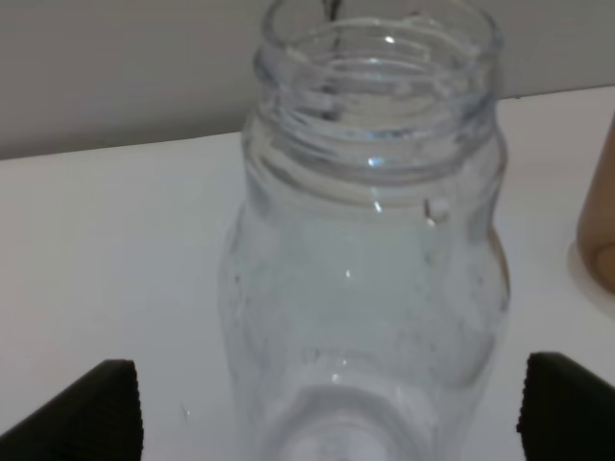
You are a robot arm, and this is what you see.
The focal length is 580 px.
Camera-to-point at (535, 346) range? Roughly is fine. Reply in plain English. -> I'd say 217 mm.
